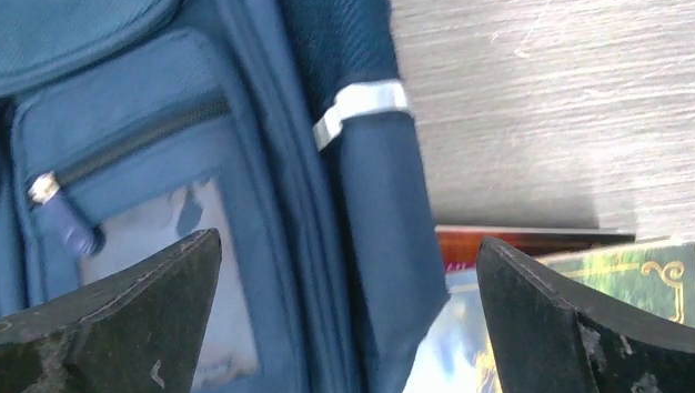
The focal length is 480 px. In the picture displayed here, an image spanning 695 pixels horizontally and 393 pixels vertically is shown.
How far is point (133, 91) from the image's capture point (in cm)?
21.8

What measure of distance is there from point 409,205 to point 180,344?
0.095 metres

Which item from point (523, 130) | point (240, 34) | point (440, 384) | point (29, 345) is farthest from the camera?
point (523, 130)

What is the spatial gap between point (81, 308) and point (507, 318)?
0.310ft

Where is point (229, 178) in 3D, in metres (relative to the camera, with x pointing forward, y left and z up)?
(0.204, 0.050, 0.008)

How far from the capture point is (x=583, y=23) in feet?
0.884

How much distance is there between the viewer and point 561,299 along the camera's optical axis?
0.093 metres

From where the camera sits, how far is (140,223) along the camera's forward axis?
21.5cm

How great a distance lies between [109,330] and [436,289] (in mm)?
120

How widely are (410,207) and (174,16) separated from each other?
0.139 meters

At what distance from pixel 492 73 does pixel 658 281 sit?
0.139 m

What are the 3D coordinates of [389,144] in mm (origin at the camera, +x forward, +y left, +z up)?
(181, -16, 20)

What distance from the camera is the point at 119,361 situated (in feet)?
0.293

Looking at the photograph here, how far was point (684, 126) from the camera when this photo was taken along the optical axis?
0.270 m

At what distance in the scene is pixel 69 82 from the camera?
22.4cm

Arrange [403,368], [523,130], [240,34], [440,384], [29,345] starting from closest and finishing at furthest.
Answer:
[29,345] → [403,368] → [240,34] → [440,384] → [523,130]

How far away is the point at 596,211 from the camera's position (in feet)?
0.913

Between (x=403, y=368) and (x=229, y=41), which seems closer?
(x=403, y=368)

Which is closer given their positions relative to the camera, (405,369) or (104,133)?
(405,369)

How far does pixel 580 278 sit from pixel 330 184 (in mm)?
119

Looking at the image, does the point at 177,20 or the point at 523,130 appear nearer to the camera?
the point at 177,20

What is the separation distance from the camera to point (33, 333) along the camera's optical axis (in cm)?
7.2

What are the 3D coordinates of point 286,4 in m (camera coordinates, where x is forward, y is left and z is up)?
(0.209, 0.026, 0.084)
